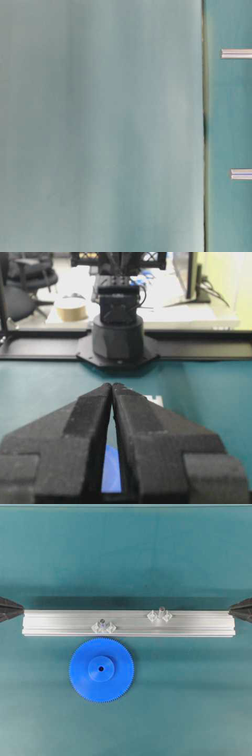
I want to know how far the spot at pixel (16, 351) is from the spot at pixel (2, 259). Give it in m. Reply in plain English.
Straight line: 1.541 m.

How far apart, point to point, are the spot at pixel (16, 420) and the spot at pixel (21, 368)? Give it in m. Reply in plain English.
roughly 0.202 m

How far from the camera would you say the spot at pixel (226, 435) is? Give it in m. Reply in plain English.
It's 0.596 m away.

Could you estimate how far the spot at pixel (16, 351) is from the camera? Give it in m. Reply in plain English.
That's 0.863 m.

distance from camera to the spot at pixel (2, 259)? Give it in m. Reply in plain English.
2.153 m or so.

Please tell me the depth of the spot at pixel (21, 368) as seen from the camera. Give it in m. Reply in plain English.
About 0.788 m from the camera.

